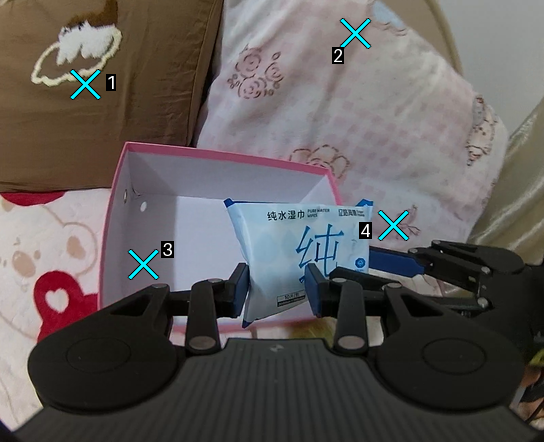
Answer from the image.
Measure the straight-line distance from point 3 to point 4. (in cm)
40.8
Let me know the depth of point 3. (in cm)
29.1
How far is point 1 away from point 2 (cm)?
34.4
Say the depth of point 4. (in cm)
42.4
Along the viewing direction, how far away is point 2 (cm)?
25.3
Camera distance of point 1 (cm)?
21.7
